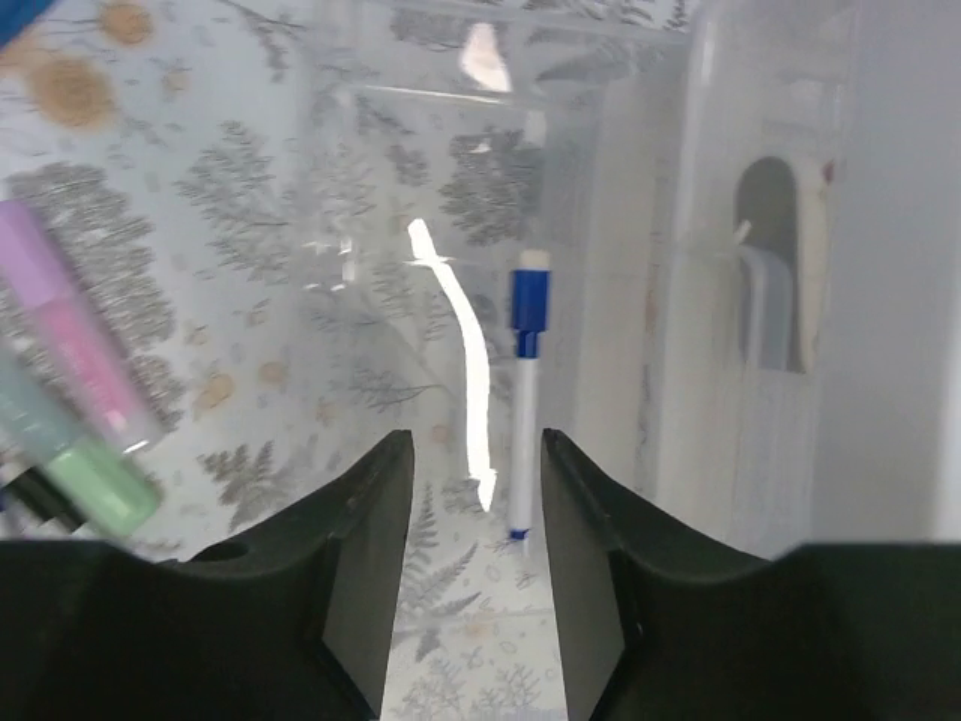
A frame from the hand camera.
Query: If a tag for the gripper must sit beside it facing away from the green highlighter at (105, 487), should it go on the gripper's left or right side?
[A] left [B] right
Result: B
Query: Would rotating the camera to the right push the pink highlighter at (84, 353) further from the centre of view?
[A] no [B] yes
Result: B
Query: In the camera's view, which direction should the gripper travel to reach the green highlighter at (105, 487), right or left?
[A] left [B] right
Result: A
Query: If you swept your eyes down from the top edge of the picture, which of the green highlighter at (105, 487) or the pink highlighter at (84, 353) would you come to first?
[A] the green highlighter [B] the pink highlighter
Result: B
Query: Which way, left or right, should you tell someone standing behind the camera and facing the same way to turn so the pink highlighter at (84, 353) is straight ahead?
[A] left [B] right
Result: A
